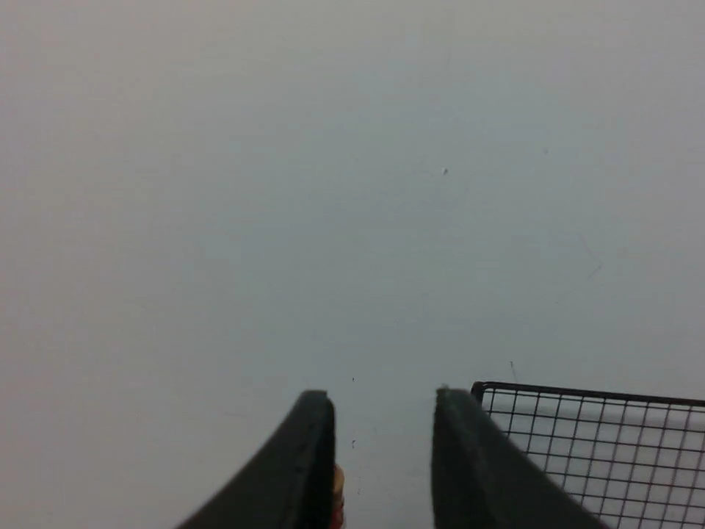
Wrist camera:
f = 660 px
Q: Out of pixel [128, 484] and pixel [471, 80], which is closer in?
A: Pixel [471, 80] is the nearer one.
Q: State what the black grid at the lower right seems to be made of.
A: Black metal wire
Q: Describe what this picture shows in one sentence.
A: Two dark, blurry gripper fingers point up toward a plain, pale wall with a few small marks, with part of a black wire grid at the lower right and a small reddish-brown object partly hidden behind the left finger.
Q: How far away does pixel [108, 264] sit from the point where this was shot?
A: Maybe 41.0 cm.
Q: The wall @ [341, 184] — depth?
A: About 39.9 cm.
